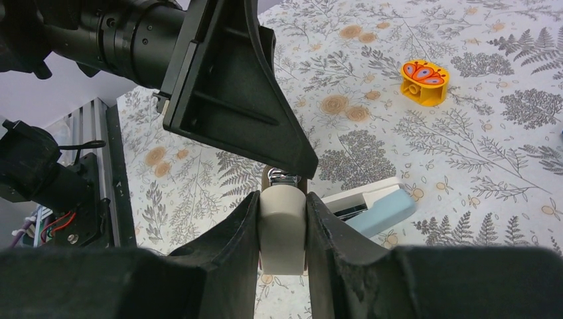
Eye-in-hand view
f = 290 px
- In terms of depth, which comes first from the camera: the surface at [279, 185] or the surface at [354, 16]? Reply in plain English.
- The surface at [279, 185] is closer to the camera.
- Can you tell how far the surface at [463, 220] is from the camera? No need to be exact. Reply in plain English.
- It's about 28 centimetres away.
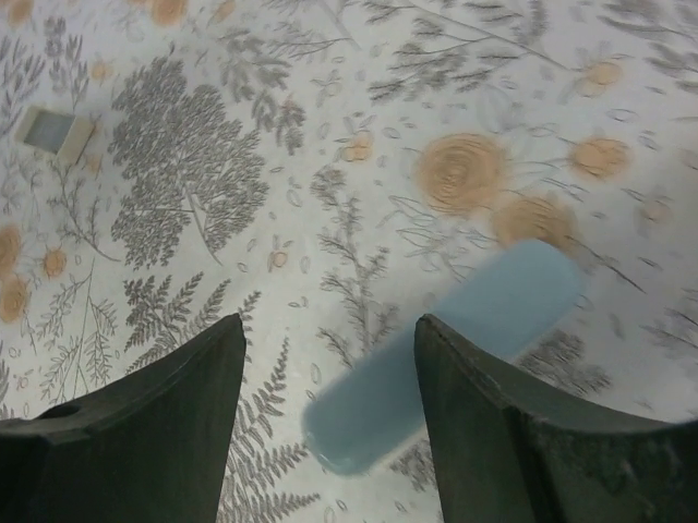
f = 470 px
- In terms of depth, which comes first from the camera: the surface at [197, 373] or the surface at [407, 426]? Reply in plain English.
- The surface at [197, 373] is closer to the camera.
- Can you tell how far the surface at [121, 354] is from the camera? No need to be exact. Reply in plain English.
- It's about 25 centimetres away.
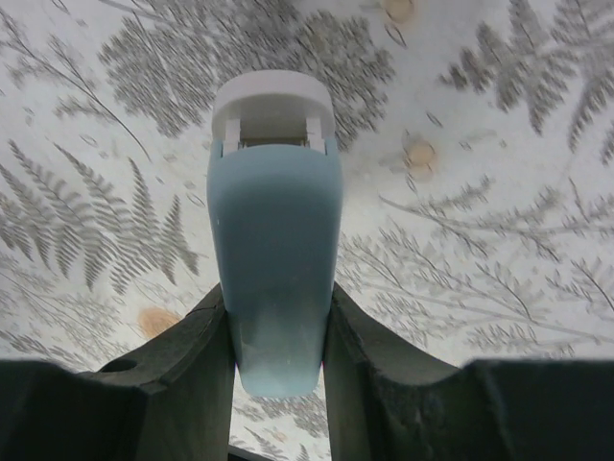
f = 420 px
- In terms of depth, which comes first from the camera: the surface at [291, 423] or the surface at [580, 337]? Reply in plain English.
- The surface at [580, 337] is closer to the camera.
- Can you tell how far the surface at [161, 109] is from the camera? No need to be exact. Reply in plain English.
- It's about 18 centimetres away.
